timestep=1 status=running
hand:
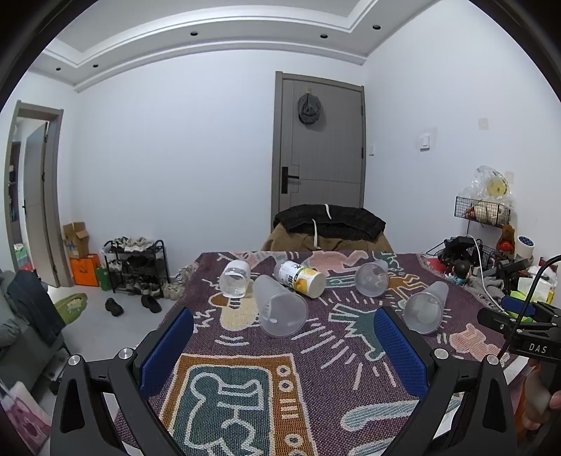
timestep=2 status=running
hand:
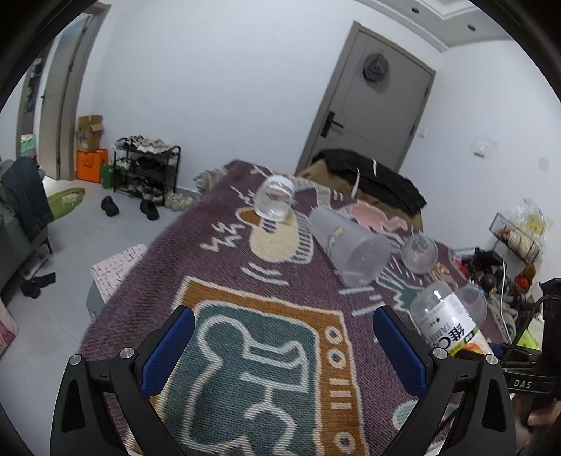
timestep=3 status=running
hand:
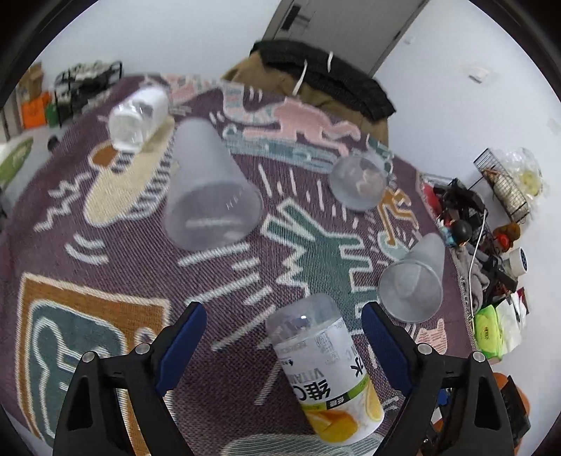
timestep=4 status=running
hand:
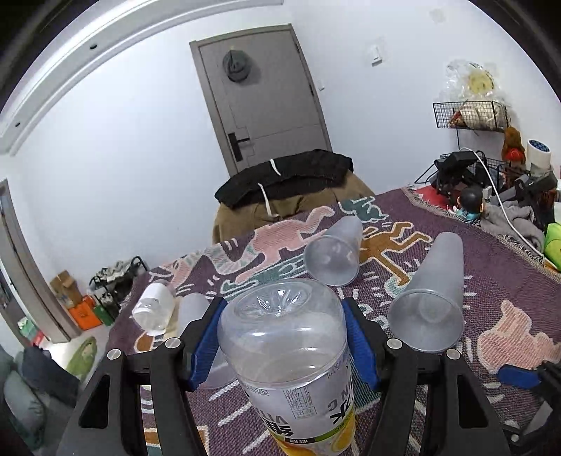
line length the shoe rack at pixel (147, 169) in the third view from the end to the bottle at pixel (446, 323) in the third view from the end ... 76.9in
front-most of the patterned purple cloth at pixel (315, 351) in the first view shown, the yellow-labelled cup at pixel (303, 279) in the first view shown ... the patterned purple cloth
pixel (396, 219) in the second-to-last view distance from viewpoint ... 14.5in
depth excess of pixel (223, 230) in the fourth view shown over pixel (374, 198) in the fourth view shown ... 6.8in
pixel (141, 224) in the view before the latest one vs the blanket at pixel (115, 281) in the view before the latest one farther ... pixel (141, 224) in the view before the latest one
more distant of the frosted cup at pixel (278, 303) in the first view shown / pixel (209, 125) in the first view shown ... pixel (209, 125) in the first view shown
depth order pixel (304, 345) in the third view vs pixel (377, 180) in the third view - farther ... pixel (377, 180) in the third view
